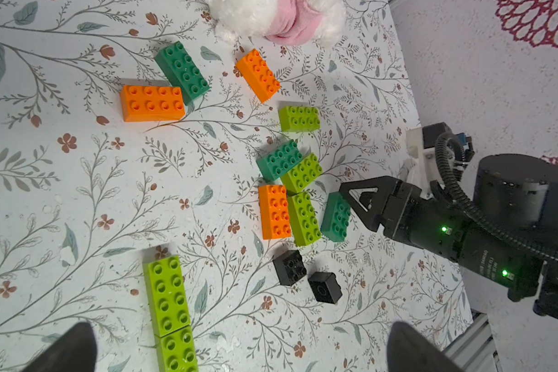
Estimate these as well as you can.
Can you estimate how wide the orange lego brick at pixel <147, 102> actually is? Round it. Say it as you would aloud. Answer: four centimetres
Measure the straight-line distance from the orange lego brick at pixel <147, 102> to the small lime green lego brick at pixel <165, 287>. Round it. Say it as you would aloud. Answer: eighteen centimetres
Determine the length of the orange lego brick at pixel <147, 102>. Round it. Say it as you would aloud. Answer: six centimetres
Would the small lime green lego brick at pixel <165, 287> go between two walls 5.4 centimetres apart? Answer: yep
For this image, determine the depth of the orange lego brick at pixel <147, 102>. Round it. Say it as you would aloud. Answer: thirty-two centimetres
